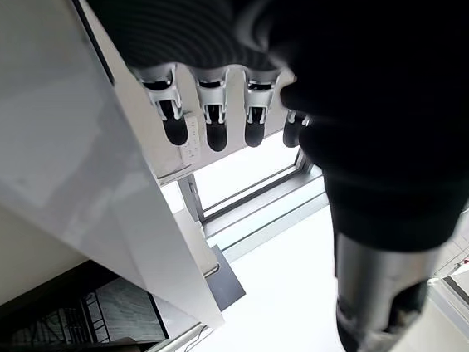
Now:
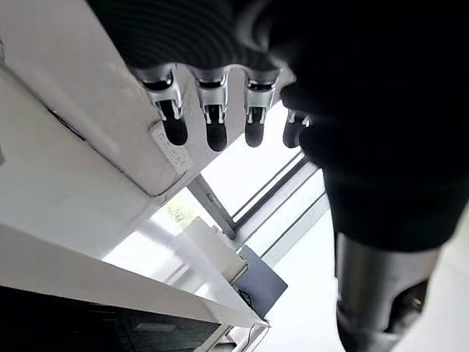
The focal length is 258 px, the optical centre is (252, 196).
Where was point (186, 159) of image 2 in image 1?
[196, 153]
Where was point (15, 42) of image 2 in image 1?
hidden
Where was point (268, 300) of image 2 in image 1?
[223, 302]
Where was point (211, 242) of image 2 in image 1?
[194, 237]
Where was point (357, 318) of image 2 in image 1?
on the gripper
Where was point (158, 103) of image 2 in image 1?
on the gripper
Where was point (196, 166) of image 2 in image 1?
[201, 161]
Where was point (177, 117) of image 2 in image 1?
on the gripper
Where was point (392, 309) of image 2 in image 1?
on the gripper
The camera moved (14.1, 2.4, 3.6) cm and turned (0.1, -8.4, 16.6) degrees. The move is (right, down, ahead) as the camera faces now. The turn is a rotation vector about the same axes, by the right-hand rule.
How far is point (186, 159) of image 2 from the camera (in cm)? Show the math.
Match in image 1: (196, 153)
Lens distortion: small
With the camera's turn undone = (196, 153) rotated by (-0.1, 8.4, -16.6) degrees = (225, 166)
Shift in x = 225 - 186 = 39 px
Pixels from centre = 225 - 252 = -27 px
Depth = (focal length × move right - pixels from centre × move ahead) / shift = (258 × 14.1 - (-27) × 3.6) / 39 = (3637.8 - (-97.2)) / 39 = 3735 / 39 = 95.8 cm
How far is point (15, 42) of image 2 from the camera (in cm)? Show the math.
Match in image 1: hidden, so can't triangulate
Depth by eye ≈ 50.1 cm
